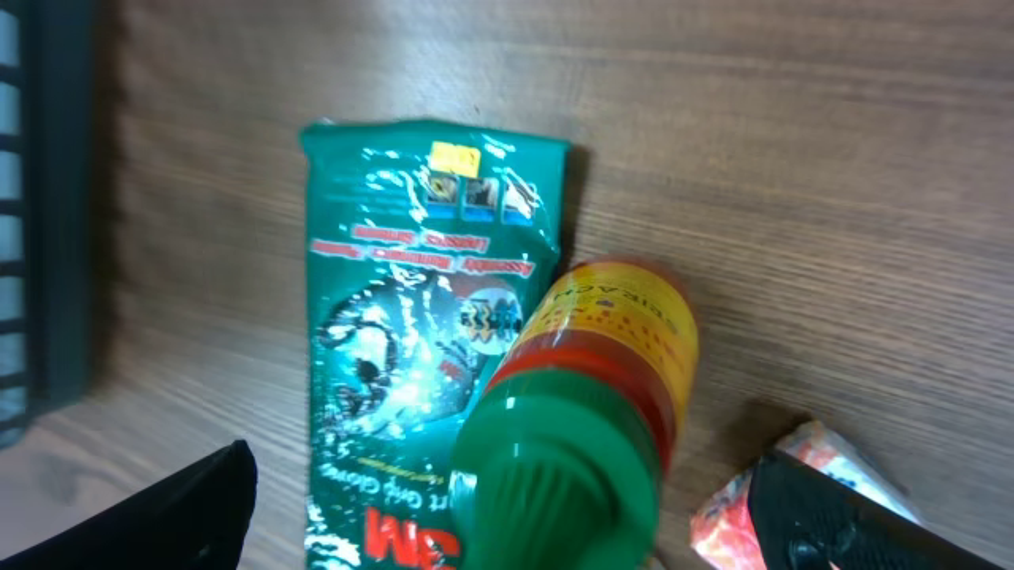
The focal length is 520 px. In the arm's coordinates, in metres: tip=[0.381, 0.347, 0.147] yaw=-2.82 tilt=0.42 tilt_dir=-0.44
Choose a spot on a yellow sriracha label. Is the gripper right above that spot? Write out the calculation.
Yellow sriracha label: at (610, 300)
Where the gripper would land: (525, 435)
Error right in the image ~ 0.011 m
Error up in the image ~ 0.021 m
Image right, in the arm's axes = (cos(yaw), sin(yaw)) = (cos(-2.82), sin(-2.82)) = (-0.949, -0.316)
Image up, in the arm's axes = (-sin(yaw), cos(yaw)) = (0.316, -0.949)
Move = error right * image right + error up * image up = 0.011 * (-0.949, -0.316) + 0.021 * (0.316, -0.949) = (-0.004, -0.023) m
New position = tip + move = (0.381, 0.347) + (-0.004, -0.023) = (0.377, 0.324) m
Distance to move = sqrt((-0.004)**2 + (-0.023)**2) = 0.023 m
Lined up (within 0.02 m)? 0.023 >= 0.02, so no
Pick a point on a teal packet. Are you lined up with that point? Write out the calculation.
Teal packet: at (434, 192)
Where the gripper would land: (525, 435)
Error right in the image ~ -0.074 m
Error up in the image ~ 0.055 m
Image right, in the arm's axes = (cos(yaw), sin(yaw)) = (cos(-2.82), sin(-2.82)) = (-0.949, -0.316)
Image up, in the arm's axes = (-sin(yaw), cos(yaw)) = (0.316, -0.949)
Move = error right * image right + error up * image up = -0.074 * (-0.949, -0.316) + 0.055 * (0.316, -0.949) = (0.088, -0.029) m
New position = tip + move = (0.381, 0.347) + (0.088, -0.029) = (0.469, 0.318) m
Distance to move = sqrt(0.088**2 + (-0.029)**2) = 0.093 m
Lined up (within 0.02 m)? 0.093 >= 0.02, so no
